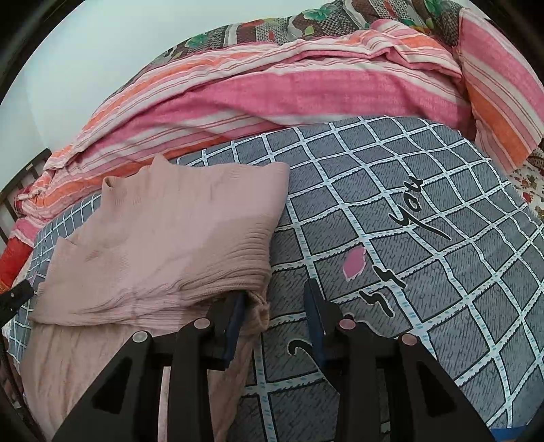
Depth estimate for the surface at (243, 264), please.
0.132 m
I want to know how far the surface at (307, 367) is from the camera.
0.089 m
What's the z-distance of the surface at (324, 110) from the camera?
0.254 m
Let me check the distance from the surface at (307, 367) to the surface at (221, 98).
0.324 m
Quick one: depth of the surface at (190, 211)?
0.205 m
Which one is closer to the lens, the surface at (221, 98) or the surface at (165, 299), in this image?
the surface at (165, 299)
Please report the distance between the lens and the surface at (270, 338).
0.106 m
